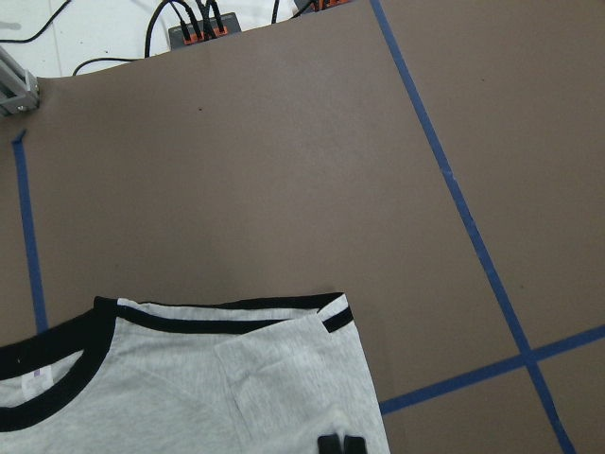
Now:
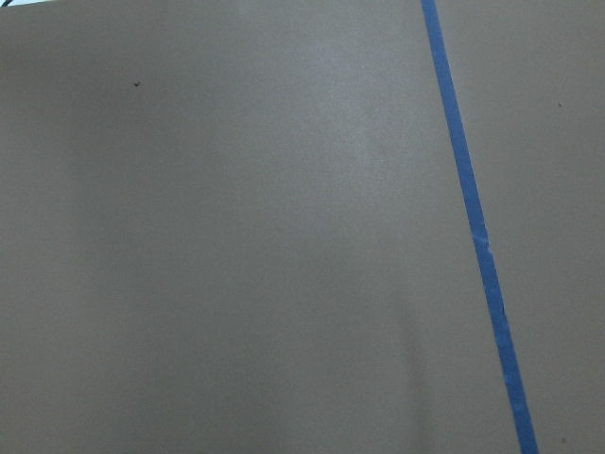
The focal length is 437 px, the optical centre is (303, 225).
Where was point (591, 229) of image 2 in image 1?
[516, 154]
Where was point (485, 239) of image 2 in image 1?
[450, 172]
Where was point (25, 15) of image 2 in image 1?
[110, 77]
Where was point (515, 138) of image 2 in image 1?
[458, 105]
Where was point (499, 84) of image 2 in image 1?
[441, 72]
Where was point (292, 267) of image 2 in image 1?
[328, 209]
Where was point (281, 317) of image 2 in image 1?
[326, 242]
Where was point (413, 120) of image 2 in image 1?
[389, 104]
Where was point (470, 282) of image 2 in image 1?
[445, 200]
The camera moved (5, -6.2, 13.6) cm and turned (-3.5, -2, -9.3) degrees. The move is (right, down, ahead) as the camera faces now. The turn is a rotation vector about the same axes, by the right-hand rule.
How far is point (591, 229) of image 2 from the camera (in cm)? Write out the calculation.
Match in image 1: (516, 154)
Lens distortion: small
Corrected for the turn = (516, 154) rotated by (3.5, 2, 9.3) degrees = (549, 163)
Disparity in y = 163 - 229 = -66 px
Pixels from centre = 163 - 225 = -62 px
Depth = (focal length × move down - pixels from centre × move ahead) / disparity = (437 × (-6.2) - (-62) × 13.6) / (-66) = (-2709.4 - (-843.2)) / (-66) = -1866.2 / (-66) = 28.3 cm
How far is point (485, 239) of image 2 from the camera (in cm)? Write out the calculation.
Match in image 1: (450, 172)
Lens distortion: small
Corrected for the turn = (450, 172) rotated by (3.5, 2, 9.3) degrees = (477, 170)
Disparity in y = 170 - 239 = -69 px
Pixels from centre = 170 - 225 = -55 px
Depth = (focal length × move down - pixels from centre × move ahead) / disparity = (437 × (-6.2) - (-55) × 13.6) / (-69) = (-2709.4 - (-748)) / (-69) = -1961.4 / (-69) = 28.4 cm
